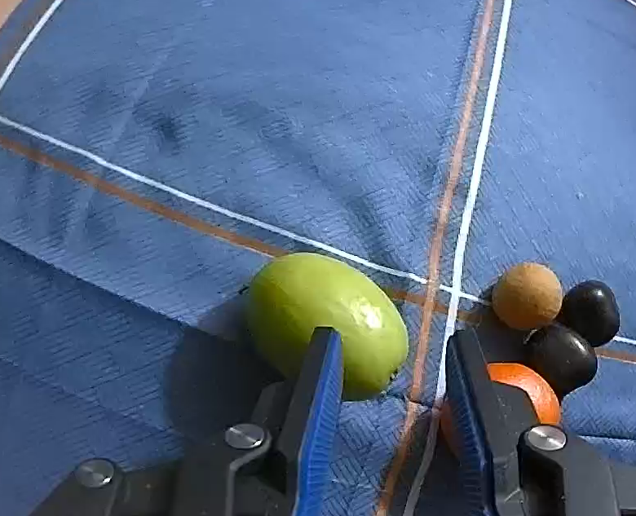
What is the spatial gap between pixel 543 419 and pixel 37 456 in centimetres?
16.6

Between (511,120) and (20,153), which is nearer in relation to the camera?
(20,153)

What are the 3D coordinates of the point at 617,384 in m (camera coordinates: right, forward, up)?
(0.125, 0.181, -0.057)

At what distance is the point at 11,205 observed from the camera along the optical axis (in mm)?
159

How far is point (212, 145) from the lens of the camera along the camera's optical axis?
0.584ft

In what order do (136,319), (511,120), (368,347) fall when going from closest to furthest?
(368,347)
(136,319)
(511,120)

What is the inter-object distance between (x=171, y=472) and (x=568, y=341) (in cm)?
14.1

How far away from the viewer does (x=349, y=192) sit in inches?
7.18

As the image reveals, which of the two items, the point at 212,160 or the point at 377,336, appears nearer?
the point at 377,336

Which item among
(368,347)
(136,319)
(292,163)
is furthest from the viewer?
(292,163)

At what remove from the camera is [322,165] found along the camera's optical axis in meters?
0.183

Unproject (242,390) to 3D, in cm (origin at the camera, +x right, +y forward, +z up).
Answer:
(-2.5, 15.9, -4.3)

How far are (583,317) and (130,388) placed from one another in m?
0.163

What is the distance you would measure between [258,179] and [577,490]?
144mm

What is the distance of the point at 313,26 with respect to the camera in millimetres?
198

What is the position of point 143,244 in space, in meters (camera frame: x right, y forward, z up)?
(-0.060, 0.165, 0.004)

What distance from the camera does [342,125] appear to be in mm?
189

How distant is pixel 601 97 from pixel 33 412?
28.7cm

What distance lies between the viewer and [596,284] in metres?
0.171

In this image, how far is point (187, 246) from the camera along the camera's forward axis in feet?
0.550

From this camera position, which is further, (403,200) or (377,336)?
(403,200)

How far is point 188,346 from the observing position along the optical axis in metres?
0.160

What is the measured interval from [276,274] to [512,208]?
0.346 ft
